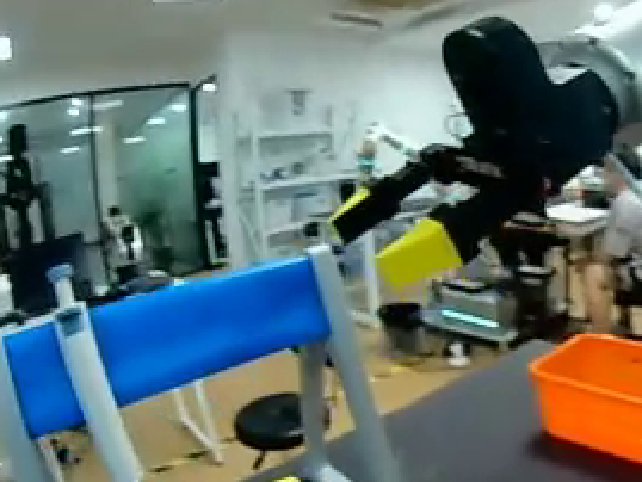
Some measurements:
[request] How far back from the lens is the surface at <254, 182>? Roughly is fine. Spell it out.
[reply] four hundred eighty-four centimetres
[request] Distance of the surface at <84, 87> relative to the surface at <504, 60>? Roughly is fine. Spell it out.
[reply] five hundred ninety-eight centimetres
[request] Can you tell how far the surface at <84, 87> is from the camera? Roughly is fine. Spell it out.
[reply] five hundred twenty-one centimetres
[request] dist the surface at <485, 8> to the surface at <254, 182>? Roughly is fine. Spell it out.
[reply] two hundred sixty-six centimetres
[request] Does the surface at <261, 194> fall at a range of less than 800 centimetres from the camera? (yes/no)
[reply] yes
